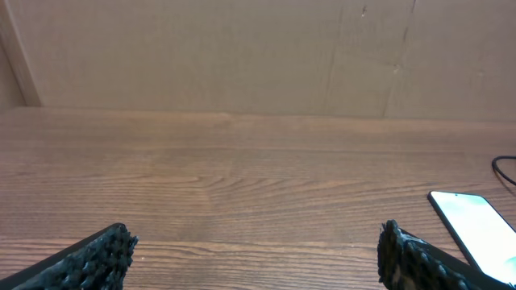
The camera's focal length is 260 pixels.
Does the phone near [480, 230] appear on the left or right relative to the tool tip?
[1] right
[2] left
1
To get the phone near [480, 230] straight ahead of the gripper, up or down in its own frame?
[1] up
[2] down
2
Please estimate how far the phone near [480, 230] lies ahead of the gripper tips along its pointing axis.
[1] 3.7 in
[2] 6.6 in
2
